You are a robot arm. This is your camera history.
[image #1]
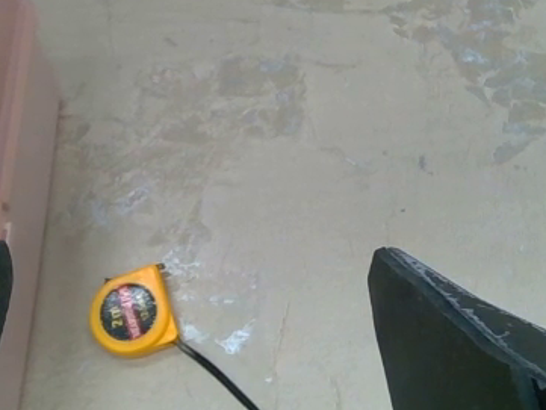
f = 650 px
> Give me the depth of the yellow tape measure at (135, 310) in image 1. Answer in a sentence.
The camera sees the yellow tape measure at (135, 310) in image 1 at a depth of 45.1 centimeters.
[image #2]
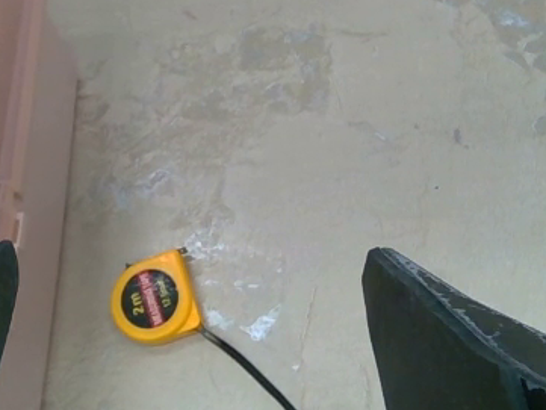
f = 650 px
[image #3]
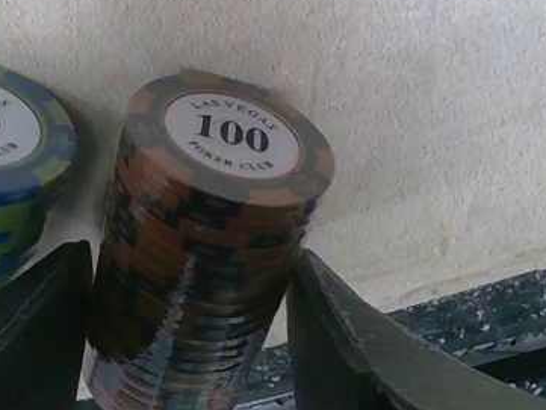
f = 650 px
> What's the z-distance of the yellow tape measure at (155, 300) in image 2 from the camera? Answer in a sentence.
The distance from the camera to the yellow tape measure at (155, 300) in image 2 is 43.8 centimeters.
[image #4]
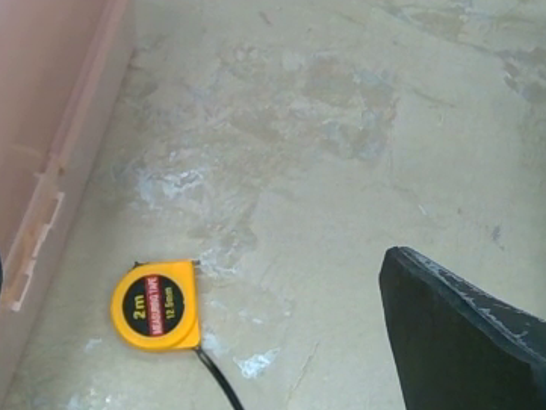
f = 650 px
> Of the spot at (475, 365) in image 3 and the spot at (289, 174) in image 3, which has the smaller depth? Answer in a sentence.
Between the spot at (475, 365) in image 3 and the spot at (289, 174) in image 3, the one that comes first in depth is the spot at (289, 174) in image 3.
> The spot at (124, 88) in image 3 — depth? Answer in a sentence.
The z-distance from the camera to the spot at (124, 88) in image 3 is 13.5 centimeters.
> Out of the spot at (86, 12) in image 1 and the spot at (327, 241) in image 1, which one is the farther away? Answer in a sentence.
Of the spot at (86, 12) in image 1 and the spot at (327, 241) in image 1, the one farther from the camera is the spot at (86, 12) in image 1.
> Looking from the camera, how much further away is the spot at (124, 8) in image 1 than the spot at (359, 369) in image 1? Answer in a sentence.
The difference in camera distance, the spot at (124, 8) in image 1 minus the spot at (359, 369) in image 1, is 13.5 centimeters.
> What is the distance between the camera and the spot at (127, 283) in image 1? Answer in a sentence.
Relative to the camera, the spot at (127, 283) in image 1 sits at a depth of 45.7 centimeters.
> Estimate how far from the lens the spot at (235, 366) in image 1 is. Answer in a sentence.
The spot at (235, 366) in image 1 appears at a camera distance of 45.4 centimeters.
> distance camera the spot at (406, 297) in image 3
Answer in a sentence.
The image puts the spot at (406, 297) in image 3 at a depth of 17.8 centimeters.
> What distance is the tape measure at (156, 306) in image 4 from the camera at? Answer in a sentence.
The tape measure at (156, 306) in image 4 is at a depth of 42.2 centimeters.
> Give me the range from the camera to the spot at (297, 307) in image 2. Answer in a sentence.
Relative to the camera, the spot at (297, 307) in image 2 sits at a depth of 44.7 centimeters.
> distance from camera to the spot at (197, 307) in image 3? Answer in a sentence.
The image puts the spot at (197, 307) in image 3 at a depth of 12.1 centimeters.
